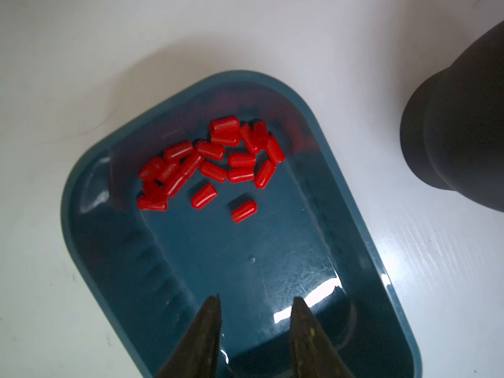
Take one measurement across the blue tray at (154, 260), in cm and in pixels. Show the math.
Real size ≈ 16.8 cm
Opposite edges: (109, 320), (356, 207)
Apparent size = sqrt((356 - 109)^2 + (320 - 207)^2) = 272 px
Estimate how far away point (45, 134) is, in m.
0.181
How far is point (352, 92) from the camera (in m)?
0.183
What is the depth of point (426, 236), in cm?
19.8
